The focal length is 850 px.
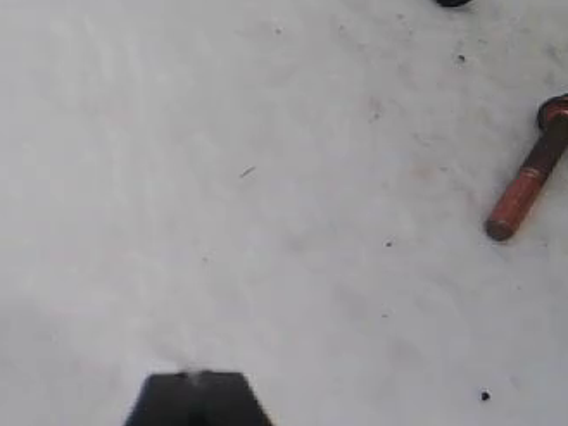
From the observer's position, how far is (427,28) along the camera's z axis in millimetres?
331

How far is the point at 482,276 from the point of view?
26.8 cm

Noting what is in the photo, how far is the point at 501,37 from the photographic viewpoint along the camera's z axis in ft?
1.13

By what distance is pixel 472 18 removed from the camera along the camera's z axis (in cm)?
34.5

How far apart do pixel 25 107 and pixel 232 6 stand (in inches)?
3.60

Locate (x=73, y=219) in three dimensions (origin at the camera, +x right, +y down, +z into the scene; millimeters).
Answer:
(-55, 2, 220)

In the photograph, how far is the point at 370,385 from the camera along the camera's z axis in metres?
0.23

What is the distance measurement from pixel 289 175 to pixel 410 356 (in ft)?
0.21

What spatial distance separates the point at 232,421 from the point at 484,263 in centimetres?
18.5

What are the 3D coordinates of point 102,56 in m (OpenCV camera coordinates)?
(-0.056, -0.048, 0.257)

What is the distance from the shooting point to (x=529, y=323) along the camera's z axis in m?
0.27

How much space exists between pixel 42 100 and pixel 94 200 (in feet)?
0.12

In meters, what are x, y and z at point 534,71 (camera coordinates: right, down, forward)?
(0.095, -0.054, 0.341)

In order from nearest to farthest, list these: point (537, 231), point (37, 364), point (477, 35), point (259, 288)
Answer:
point (37, 364)
point (259, 288)
point (537, 231)
point (477, 35)

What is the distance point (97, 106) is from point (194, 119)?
30 millimetres

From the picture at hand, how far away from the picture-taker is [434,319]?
25.0cm

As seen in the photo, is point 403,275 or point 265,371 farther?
point 403,275

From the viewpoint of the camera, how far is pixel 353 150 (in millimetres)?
277

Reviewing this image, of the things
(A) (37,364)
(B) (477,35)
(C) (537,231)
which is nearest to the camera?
(A) (37,364)

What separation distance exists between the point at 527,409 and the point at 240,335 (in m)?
0.08

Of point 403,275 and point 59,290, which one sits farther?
point 403,275

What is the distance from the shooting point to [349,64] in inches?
11.84

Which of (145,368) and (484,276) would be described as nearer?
(145,368)
